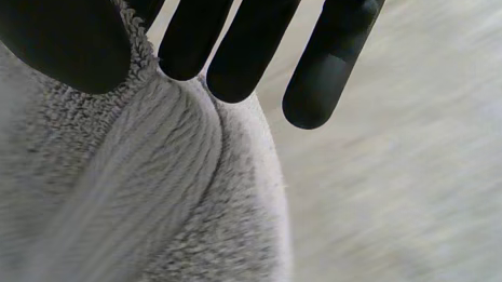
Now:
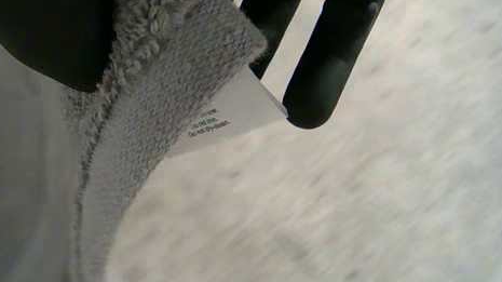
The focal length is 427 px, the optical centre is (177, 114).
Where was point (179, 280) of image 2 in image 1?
[294, 279]
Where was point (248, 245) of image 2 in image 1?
[366, 255]
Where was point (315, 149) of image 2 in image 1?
[445, 165]
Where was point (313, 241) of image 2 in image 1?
[435, 260]
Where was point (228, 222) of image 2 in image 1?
[346, 229]
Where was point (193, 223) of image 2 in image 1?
[311, 226]
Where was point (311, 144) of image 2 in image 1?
[440, 159]
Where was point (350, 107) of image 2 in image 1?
[489, 123]
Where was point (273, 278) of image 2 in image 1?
out of view
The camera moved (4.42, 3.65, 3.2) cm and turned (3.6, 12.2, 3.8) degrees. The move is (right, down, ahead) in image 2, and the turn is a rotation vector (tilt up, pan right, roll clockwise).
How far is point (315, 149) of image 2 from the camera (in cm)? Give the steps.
Match in image 1: (445, 165)
Lens distortion: small
Without the rotation = (445, 165) rotated by (-3.6, -12.2, -3.8) degrees = (336, 173)
Disparity in y = 173 - 149 = 24 px
Pixels from centre = 173 - 114 = 59 px
Depth = (focal length * move down - pixels from centre * move ahead) / disparity = (427 * 3.65 - 59 * 3.2) / 24 = (1558.55 - 188.8) / 24 = 1369.75 / 24 = 57.1 cm
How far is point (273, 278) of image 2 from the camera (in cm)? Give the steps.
Match in image 1: out of view, so can't triangulate
Depth by eye: about 49.9 cm
